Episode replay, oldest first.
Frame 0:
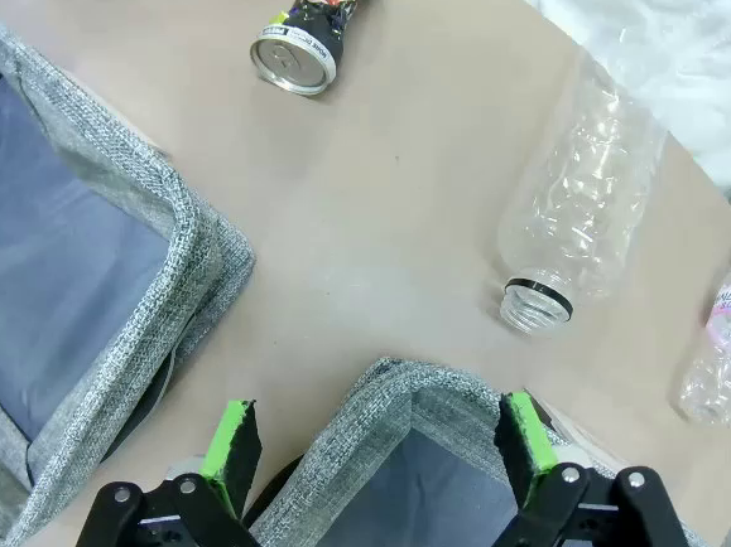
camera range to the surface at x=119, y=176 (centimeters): 18.1
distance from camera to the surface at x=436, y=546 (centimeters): 24.4
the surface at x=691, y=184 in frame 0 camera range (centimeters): 32.8
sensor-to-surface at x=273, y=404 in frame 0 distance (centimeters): 25.3
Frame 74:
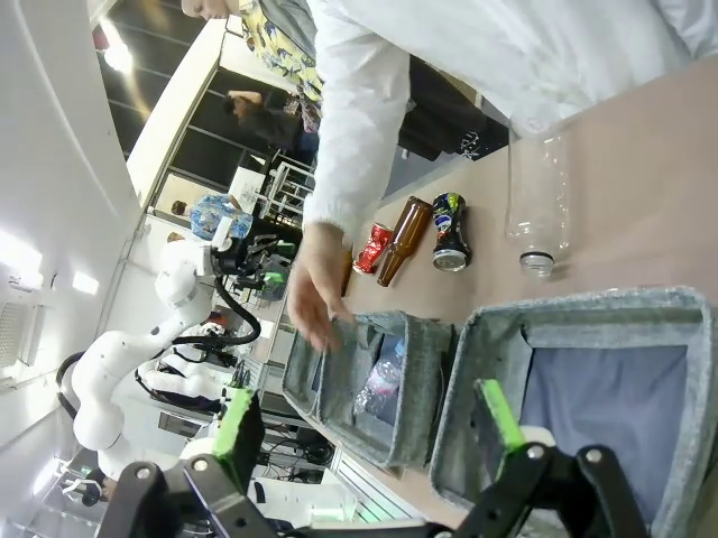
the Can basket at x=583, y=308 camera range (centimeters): 32.8
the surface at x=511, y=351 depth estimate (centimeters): 46.4
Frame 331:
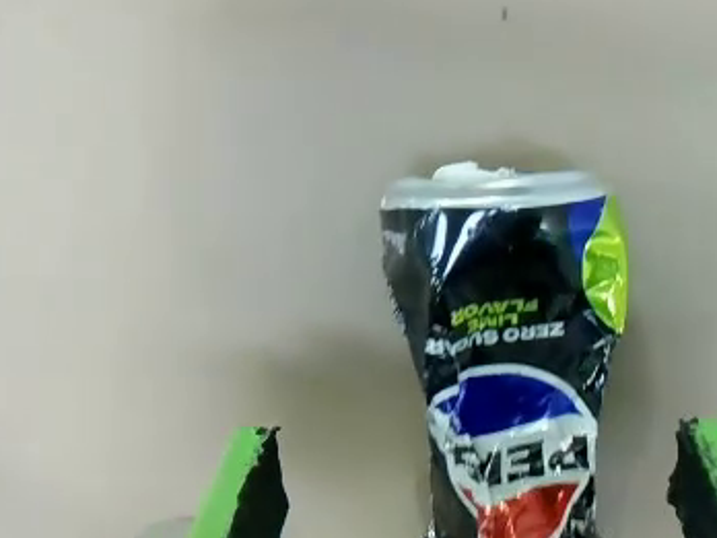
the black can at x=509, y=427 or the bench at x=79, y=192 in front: black can
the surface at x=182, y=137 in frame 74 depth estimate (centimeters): 516.4
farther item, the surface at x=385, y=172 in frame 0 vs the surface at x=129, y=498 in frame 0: surface at x=385, y=172 in frame 0
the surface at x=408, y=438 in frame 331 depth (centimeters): 21.5
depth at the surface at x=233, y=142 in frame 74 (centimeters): 539.4
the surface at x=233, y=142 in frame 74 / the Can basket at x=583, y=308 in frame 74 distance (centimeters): 578.8
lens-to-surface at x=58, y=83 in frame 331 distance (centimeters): 21.4
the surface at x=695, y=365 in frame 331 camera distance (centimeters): 20.1
